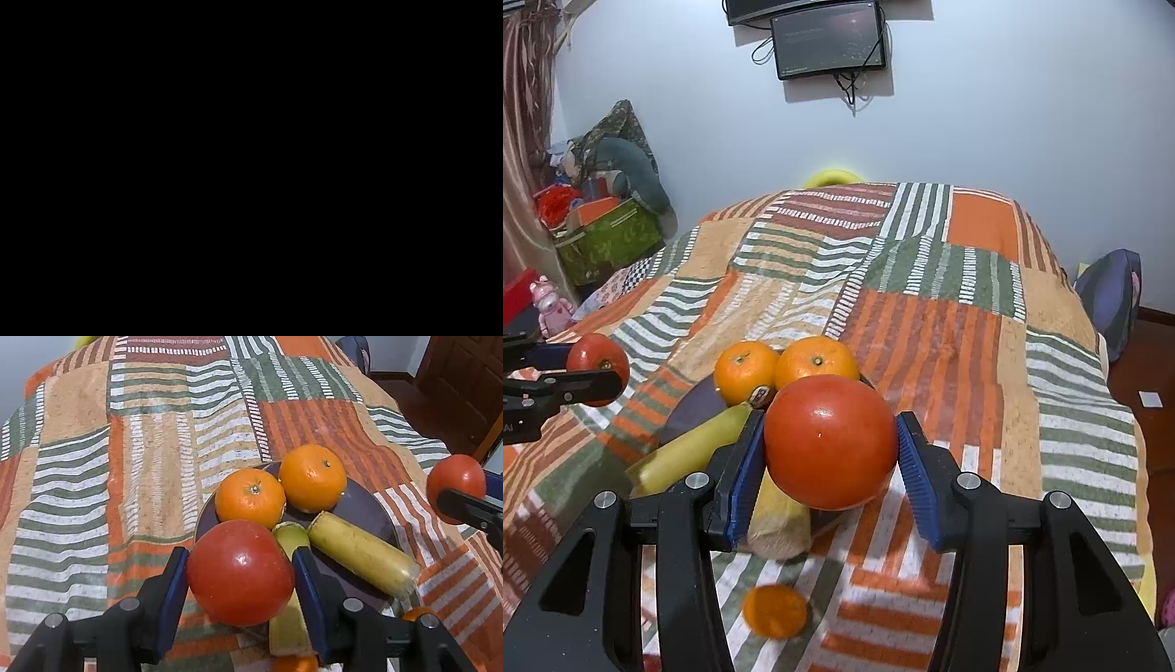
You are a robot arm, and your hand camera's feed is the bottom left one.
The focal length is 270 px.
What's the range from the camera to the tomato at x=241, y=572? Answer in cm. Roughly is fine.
9 cm
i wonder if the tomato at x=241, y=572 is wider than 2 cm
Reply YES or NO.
YES
